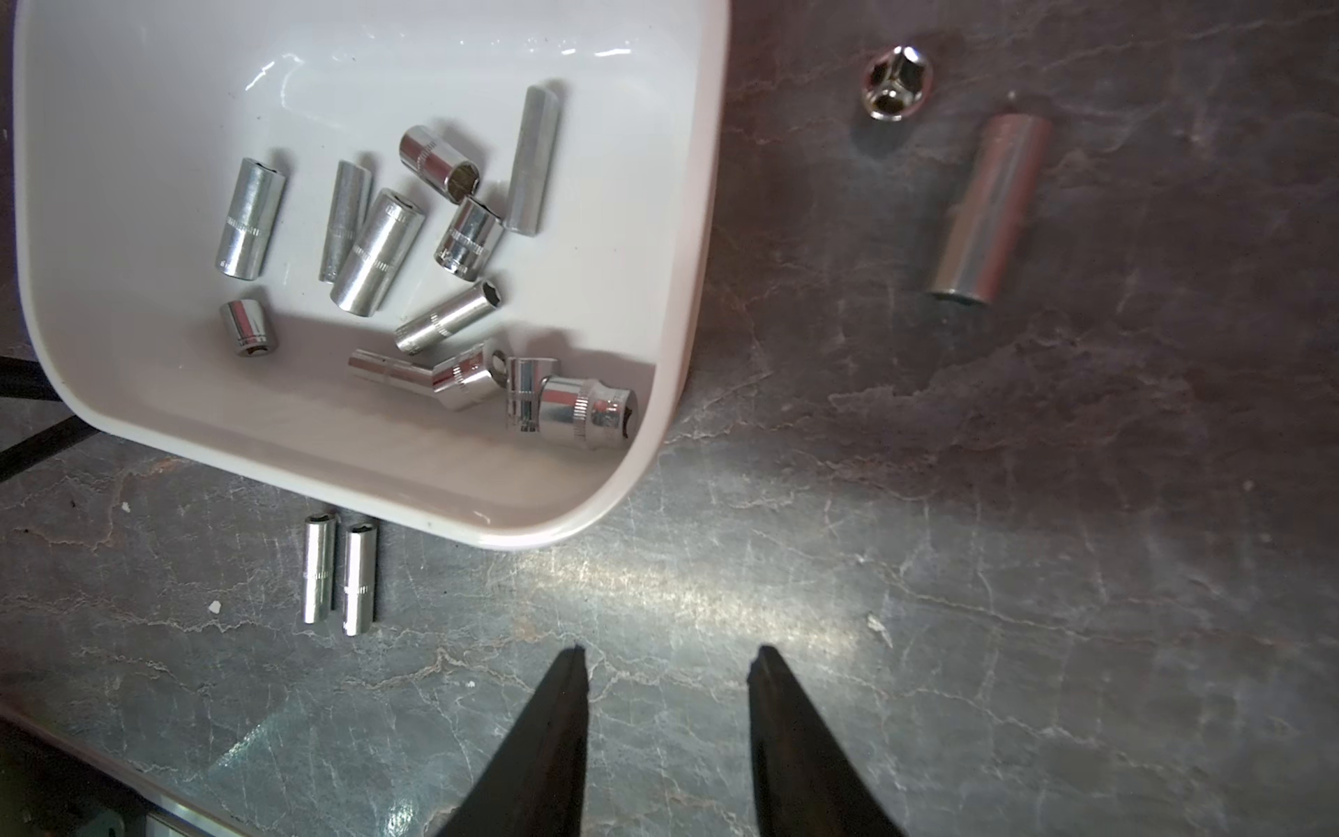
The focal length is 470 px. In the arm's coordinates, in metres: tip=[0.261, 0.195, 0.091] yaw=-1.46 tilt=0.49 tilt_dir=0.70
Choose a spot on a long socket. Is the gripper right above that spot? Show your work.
Long socket: at (990, 207)
Spot straight below the gripper: (728, 545)
Gap right in the picture ≈ 0.075 m
Gap up in the picture ≈ 0.102 m
Picture right, in the arm's axes = (cos(yaw), sin(yaw)) = (cos(-1.46), sin(-1.46)) = (0.111, -0.994)
Picture up, in the arm's axes = (-sin(yaw), cos(yaw)) = (0.994, 0.111)
Move = gap right × picture right + gap up × picture up = 0.075 × (0.111, -0.994) + 0.102 × (0.994, 0.111) = (0.110, -0.063) m
New position = tip + move = (0.261, 0.195) + (0.110, -0.063) = (0.371, 0.132) m
Length of the move = √(0.110² + (-0.063)²) = 0.127 m
Lined up (within 0.02 m)? 0.127 ≥ 0.02, so no
